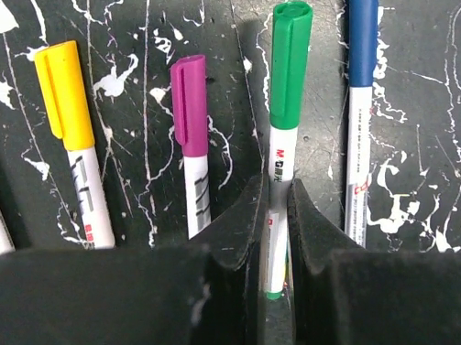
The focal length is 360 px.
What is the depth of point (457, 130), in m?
0.186
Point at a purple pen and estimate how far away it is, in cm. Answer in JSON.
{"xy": [189, 71], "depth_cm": 14.1}
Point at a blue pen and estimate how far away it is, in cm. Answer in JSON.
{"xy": [364, 5], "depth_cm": 15.0}
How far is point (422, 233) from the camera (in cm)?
19.8
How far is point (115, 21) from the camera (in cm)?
14.1
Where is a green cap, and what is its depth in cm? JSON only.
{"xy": [292, 16], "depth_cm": 10.4}
